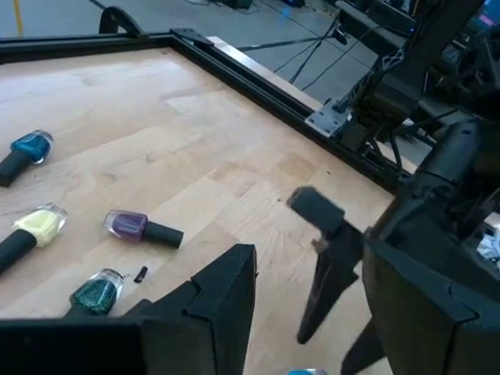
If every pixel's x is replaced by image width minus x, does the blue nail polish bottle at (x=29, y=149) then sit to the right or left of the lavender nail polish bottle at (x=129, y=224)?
right
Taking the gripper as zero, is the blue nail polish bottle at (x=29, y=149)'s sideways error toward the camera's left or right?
left
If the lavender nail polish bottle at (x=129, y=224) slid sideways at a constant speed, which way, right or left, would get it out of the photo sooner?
left
